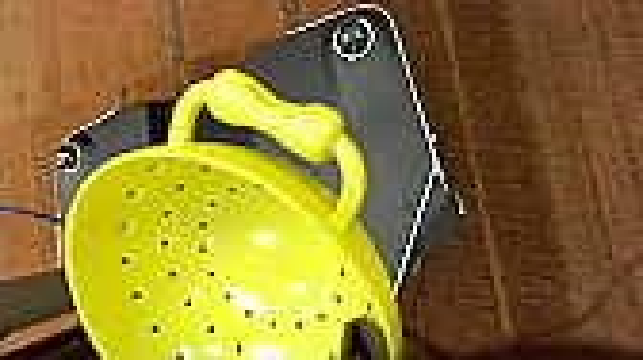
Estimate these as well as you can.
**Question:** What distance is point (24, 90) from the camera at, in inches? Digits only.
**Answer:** 42.6

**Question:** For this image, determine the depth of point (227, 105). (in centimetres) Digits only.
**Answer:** 13.2

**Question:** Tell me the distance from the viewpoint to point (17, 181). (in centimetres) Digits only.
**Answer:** 108.6

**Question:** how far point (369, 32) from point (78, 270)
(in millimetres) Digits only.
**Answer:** 433

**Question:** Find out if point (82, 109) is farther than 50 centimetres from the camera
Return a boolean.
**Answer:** True

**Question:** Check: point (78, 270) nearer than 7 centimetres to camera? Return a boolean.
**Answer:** False

